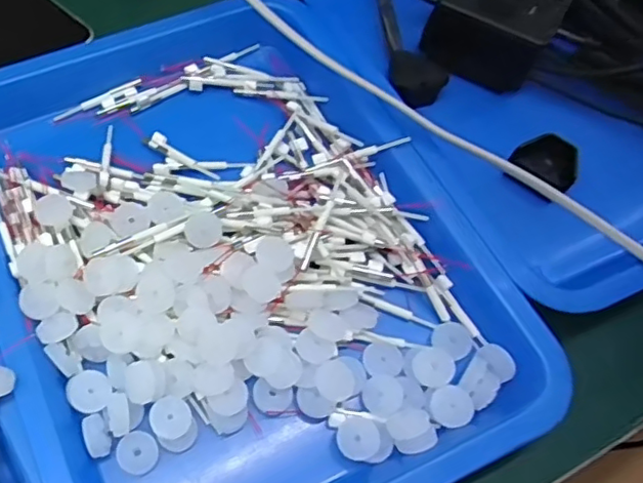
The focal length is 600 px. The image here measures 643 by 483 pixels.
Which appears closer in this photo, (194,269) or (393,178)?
(194,269)

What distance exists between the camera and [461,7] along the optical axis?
1.385ft

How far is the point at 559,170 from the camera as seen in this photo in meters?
0.427

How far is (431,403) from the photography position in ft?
1.074

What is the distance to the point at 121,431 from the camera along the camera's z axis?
0.281 metres

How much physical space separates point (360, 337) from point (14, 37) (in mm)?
417

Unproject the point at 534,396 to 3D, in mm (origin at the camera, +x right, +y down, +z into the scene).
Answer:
(104, 78, 325)

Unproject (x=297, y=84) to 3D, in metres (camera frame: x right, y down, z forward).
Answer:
(-0.019, -0.106, 0.416)

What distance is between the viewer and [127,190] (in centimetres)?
35.5

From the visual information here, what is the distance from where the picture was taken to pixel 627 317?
1.300 feet

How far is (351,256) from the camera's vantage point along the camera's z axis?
1.183 ft

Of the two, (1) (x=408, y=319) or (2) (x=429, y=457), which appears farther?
(1) (x=408, y=319)

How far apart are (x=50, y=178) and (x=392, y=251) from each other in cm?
20.9

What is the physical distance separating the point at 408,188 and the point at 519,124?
5.76 inches

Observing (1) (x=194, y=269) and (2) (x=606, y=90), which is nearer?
(1) (x=194, y=269)

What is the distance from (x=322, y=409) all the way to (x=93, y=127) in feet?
0.758

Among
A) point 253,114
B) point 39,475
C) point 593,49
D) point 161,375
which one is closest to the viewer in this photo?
point 39,475

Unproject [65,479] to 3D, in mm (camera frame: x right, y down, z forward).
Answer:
(-117, 108, 256)

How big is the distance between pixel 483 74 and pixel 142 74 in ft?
0.792

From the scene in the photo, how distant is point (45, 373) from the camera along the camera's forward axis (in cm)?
28.2

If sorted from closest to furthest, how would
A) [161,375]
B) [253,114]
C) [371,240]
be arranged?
[161,375] → [371,240] → [253,114]

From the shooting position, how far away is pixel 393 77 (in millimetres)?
422

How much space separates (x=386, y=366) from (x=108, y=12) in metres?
0.338
